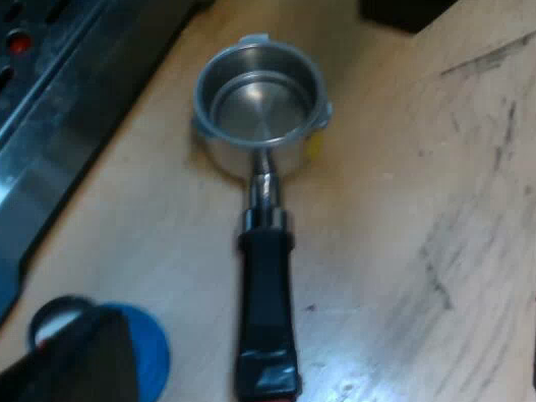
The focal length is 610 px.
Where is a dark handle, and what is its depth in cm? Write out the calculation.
Position in the image: (266, 360)
Endpoints: (267, 228), (267, 400)
Apparent span = 400 - 228 = 172 px
True span ≈ 7.2 cm
Distance from the camera = focal length · true span / apparent span = 610 · 7.2 / 172 = 25.5 cm
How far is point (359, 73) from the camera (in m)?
0.334
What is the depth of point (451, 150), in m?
0.320
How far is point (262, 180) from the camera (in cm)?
28.6
